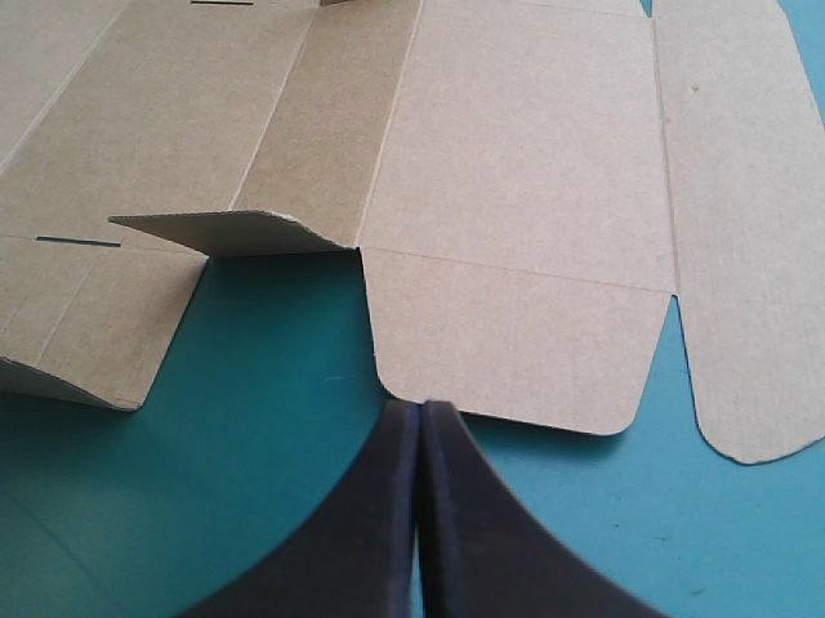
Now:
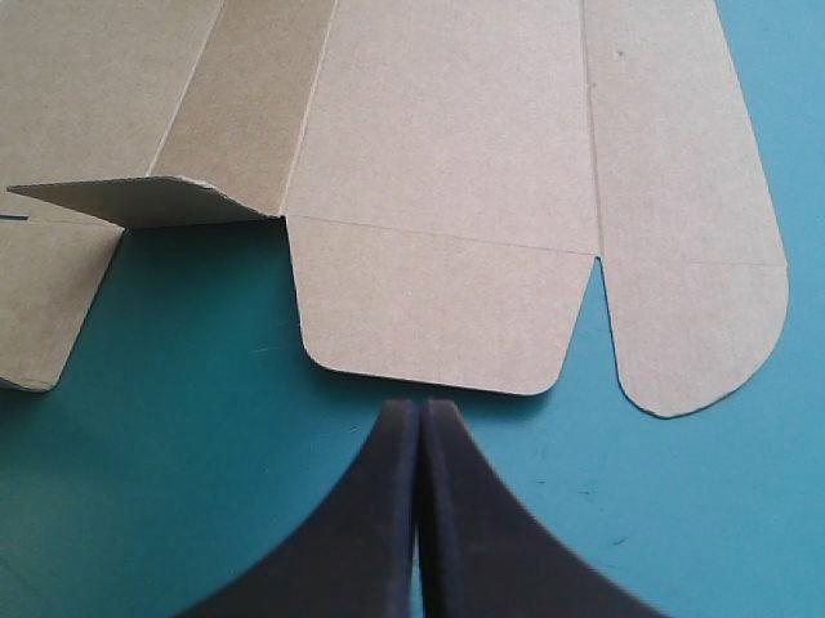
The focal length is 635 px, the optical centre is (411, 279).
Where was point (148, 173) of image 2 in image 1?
[232, 204]
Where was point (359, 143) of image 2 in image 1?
[431, 177]
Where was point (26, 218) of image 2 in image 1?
[119, 245]
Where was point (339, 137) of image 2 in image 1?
[413, 171]
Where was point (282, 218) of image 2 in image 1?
[358, 249]
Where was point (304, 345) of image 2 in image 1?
[379, 375]
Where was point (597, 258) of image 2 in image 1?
[673, 296]
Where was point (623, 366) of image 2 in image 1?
[702, 409]
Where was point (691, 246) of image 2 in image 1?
[773, 287]
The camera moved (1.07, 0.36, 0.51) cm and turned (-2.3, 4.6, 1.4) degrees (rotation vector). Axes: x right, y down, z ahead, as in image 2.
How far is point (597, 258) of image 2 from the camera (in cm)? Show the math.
Match in image 1: (673, 296)
Lens distortion: small
Corrected for the turn = (673, 296) rotated by (2.3, -4.6, -1.4) degrees = (615, 265)
Shift in x = 615 − 597 = 18 px
Pixels from centre = 615 − 411 = 204 px
Depth = (focal length × move right − pixels from centre × move ahead) ÷ shift = (635 × 1.07 − 204 × 0.51) ÷ 18 = (679.45 − 104.04) ÷ 18 = 575.41 ÷ 18 = 32.0 cm
